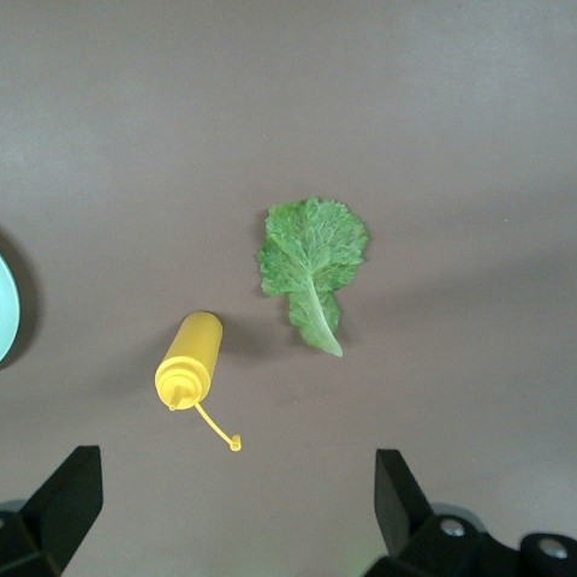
Would it be a mistake to describe the yellow squeeze bottle @ (183, 375) as being to the right of the green lettuce leaf @ (309, 257) in this photo?
Answer: yes
Compared with the yellow squeeze bottle @ (183, 375), which side edge of the frame is the green lettuce leaf @ (309, 257) closer to, left or right?
Answer: right
